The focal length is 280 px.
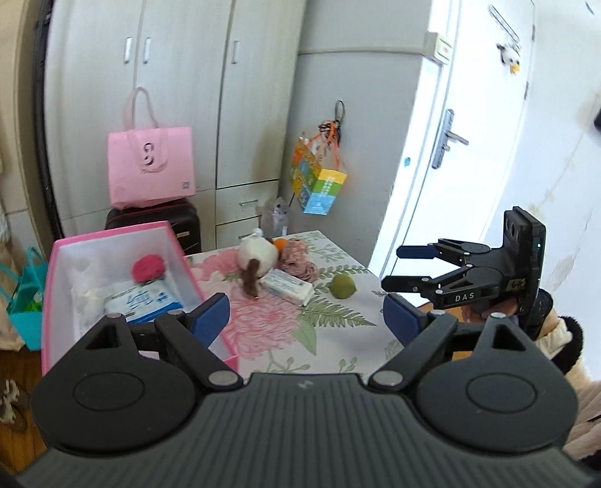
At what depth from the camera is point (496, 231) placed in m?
1.382

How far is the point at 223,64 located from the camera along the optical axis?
923 mm

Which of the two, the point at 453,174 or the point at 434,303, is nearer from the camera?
the point at 434,303

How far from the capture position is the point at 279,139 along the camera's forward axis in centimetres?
127.6

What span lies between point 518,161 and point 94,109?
2.011 meters

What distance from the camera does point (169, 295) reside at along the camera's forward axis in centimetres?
39.8

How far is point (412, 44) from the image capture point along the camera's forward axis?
660 mm

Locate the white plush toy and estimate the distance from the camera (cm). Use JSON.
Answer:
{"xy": [258, 255], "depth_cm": 48.1}

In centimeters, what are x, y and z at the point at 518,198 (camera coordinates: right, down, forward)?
(123.3, -18.7, 124.7)

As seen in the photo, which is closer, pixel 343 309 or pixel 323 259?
pixel 343 309

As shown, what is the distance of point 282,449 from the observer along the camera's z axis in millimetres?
40

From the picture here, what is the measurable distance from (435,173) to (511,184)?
2.648 ft

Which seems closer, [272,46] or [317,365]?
[317,365]

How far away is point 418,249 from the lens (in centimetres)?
34.7

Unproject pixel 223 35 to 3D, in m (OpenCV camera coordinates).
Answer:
(-0.306, -0.753, 0.855)

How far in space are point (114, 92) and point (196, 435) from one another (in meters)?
1.066

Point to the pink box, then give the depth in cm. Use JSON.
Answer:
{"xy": [146, 271], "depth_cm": 39.6}

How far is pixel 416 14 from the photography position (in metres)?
0.612

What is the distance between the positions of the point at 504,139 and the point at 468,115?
0.434 m
